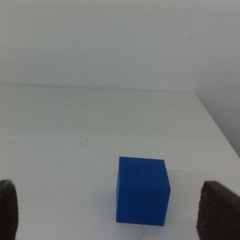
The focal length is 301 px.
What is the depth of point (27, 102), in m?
0.572
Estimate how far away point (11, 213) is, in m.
0.108
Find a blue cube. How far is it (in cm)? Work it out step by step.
Location: (143, 190)
Edge pixels: (140, 224), (146, 158)
Size in pixels = √((146 - 140)² + (224 - 158)²) = 66 px
Physical size ≈ 6.8 cm
Distance from the camera = focal length × physical size / size in pixels = 301 × 6.8 / 66 = 31.0 cm
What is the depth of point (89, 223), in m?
0.313
